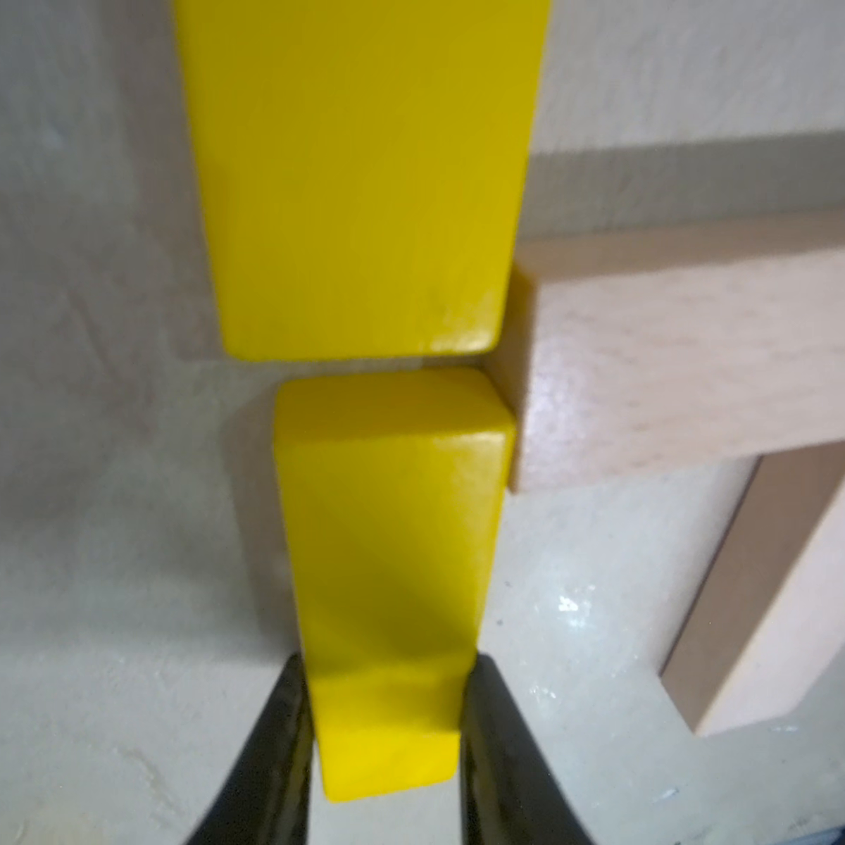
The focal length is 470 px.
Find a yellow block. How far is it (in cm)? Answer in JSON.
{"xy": [391, 447], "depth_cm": 6.1}
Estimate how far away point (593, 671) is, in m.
0.127
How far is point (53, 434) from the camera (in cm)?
6.6
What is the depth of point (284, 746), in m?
0.070
